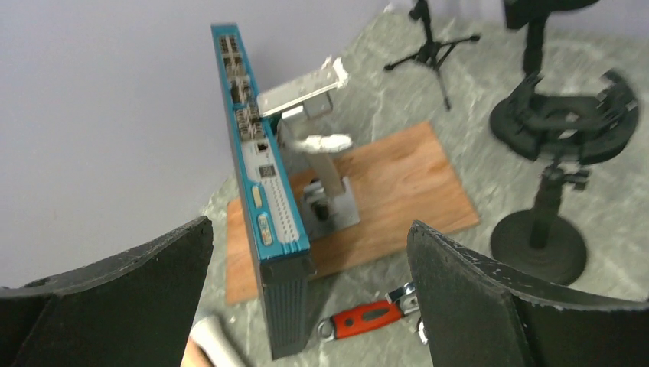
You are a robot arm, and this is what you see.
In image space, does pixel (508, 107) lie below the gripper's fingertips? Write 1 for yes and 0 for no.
0
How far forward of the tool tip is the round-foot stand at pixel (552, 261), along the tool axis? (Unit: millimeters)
107
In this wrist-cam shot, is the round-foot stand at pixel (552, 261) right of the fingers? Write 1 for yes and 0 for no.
1
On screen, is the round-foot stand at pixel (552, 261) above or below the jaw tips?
below
